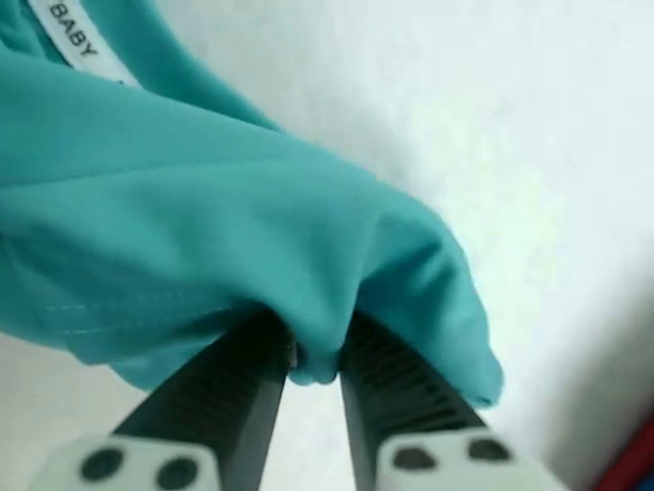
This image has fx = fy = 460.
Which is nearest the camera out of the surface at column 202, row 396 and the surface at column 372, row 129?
the surface at column 202, row 396
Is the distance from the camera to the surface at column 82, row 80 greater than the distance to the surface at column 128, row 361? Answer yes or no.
no
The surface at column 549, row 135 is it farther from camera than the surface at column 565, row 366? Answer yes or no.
no
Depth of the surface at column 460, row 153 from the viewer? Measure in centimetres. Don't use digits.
twelve centimetres
